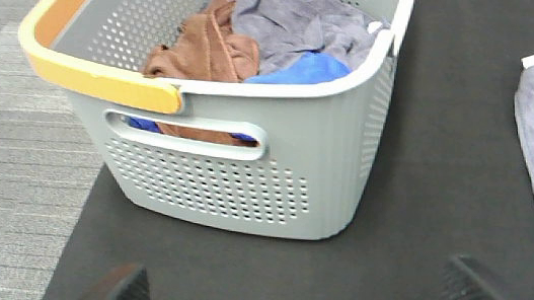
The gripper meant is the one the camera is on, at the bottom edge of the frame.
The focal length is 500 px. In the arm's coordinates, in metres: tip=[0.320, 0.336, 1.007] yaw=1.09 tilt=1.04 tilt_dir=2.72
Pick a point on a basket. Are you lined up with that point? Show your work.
Basket: pixel (274, 167)
Spot straight below the gripper: below the image
Offset right in the image ≈ -0.025 m
Offset up in the image ≈ 0.172 m
Image right, in the arm's axes = (cos(yaw), sin(yaw)) = (cos(1.09), sin(1.09)) = (0.462, 0.887)
Image up, in the arm's axes = (-sin(yaw), cos(yaw)) = (-0.887, 0.462)
Move = offset right · image right + offset up · image up = -0.025 · (0.462, 0.887) + 0.172 · (-0.887, 0.462) = (-0.164, 0.057) m
Target = tip + move = (0.320, 0.336) + (-0.164, 0.057) = (0.156, 0.393) m
Length of the move = √((-0.164)² + 0.057²) = 0.174 m
Lined up (within 0.02 m)? 0.174 ≥ 0.02, so no
